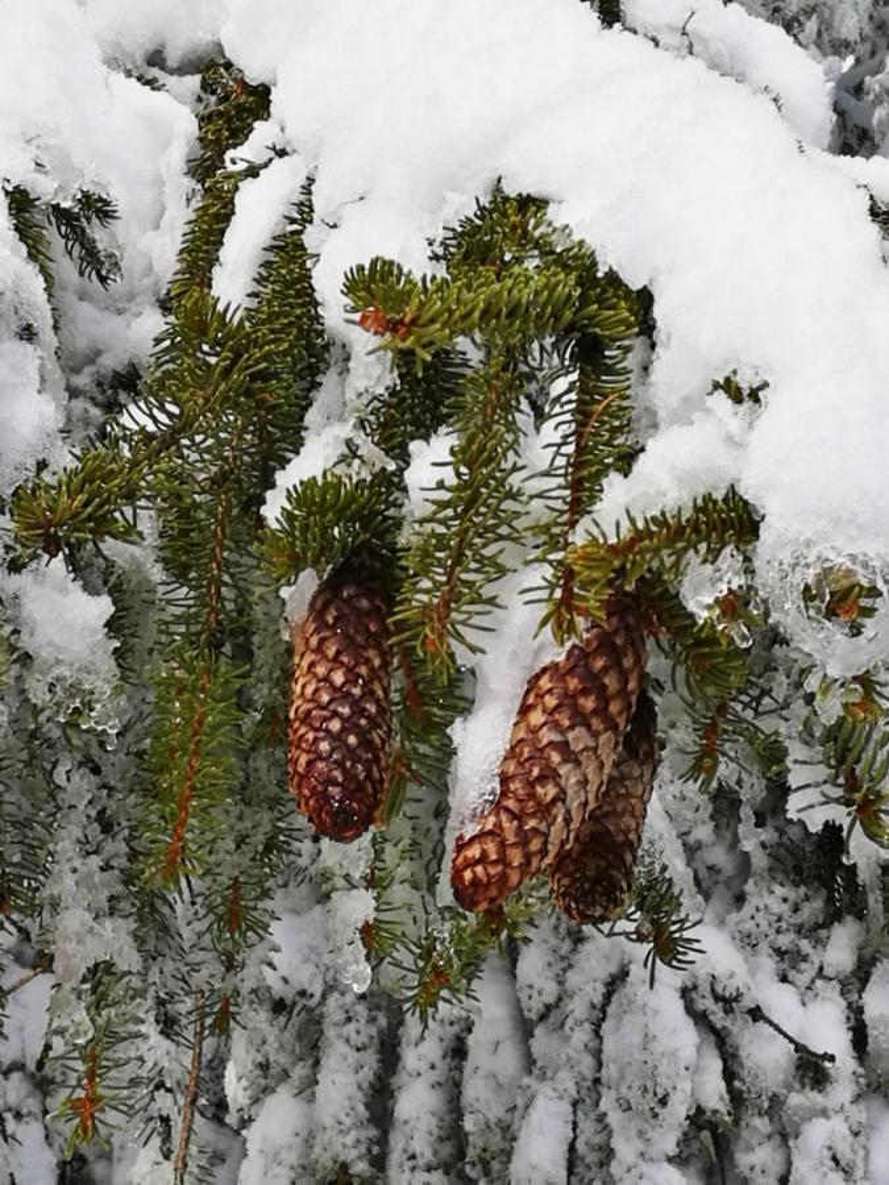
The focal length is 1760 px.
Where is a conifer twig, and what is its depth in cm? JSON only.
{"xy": [789, 1036], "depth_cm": 86.2}
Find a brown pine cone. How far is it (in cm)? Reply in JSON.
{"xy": [556, 760], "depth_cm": 57.2}
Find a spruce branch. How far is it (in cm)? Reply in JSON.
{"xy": [584, 452], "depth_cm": 58.2}
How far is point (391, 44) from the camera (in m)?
0.72
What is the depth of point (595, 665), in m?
0.58
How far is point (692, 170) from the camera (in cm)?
62.7
